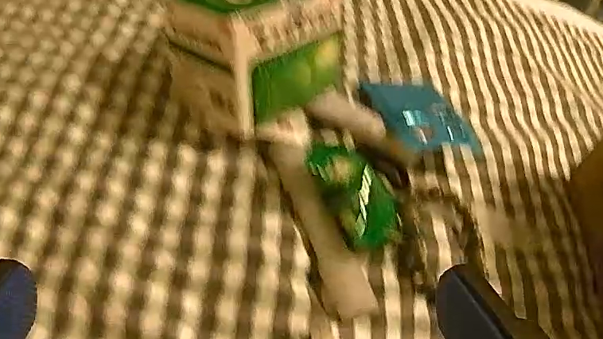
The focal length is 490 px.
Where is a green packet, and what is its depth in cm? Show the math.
Pixel: (357, 193)
Edge pixels: (330, 145), (384, 244)
Size in pixels = √((384 − 330)² + (244 − 145)²) = 113 px
Real size ≈ 6.6 cm
Distance from the camera = focal length × real size / size in pixels = 490 × 6.6 / 113 = 28.6 cm
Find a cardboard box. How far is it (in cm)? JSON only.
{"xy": [255, 43], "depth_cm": 27.6}
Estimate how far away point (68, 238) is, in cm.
25.5
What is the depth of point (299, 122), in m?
0.328
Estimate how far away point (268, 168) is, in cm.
31.3
